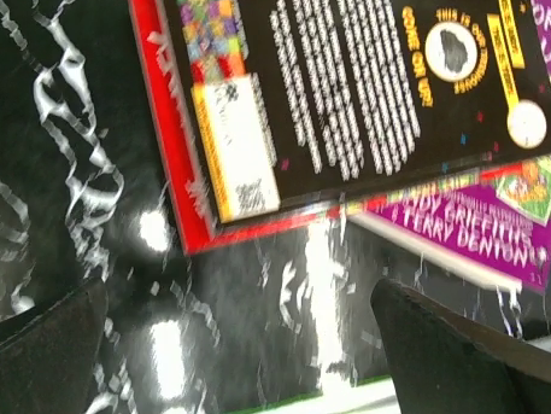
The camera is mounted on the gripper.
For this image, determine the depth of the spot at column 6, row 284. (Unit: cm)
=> That's 21.3 centimeters.
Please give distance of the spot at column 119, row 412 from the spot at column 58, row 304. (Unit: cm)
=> Estimated: 14.6 centimeters.
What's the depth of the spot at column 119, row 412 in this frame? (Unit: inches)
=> Roughly 9.1 inches from the viewpoint.
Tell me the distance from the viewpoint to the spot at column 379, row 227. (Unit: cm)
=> It's about 28.7 centimeters away.
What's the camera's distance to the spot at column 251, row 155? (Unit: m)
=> 0.223 meters.
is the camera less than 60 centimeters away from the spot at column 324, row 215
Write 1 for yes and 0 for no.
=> 1
